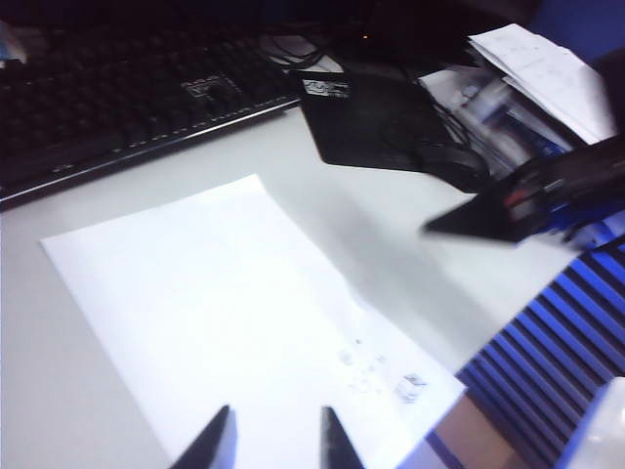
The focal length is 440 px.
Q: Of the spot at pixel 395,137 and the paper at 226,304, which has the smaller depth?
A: The closer one is the paper at 226,304.
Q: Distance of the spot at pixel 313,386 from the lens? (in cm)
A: 34.6 cm, roughly.
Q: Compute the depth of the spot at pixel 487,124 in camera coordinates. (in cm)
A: Its depth is about 69.9 cm.
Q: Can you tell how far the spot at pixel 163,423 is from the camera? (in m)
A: The depth is 0.293 m.
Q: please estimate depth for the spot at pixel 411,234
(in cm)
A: Close to 51.0 cm.
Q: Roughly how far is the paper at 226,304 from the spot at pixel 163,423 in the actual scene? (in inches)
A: I get 4.0 in.
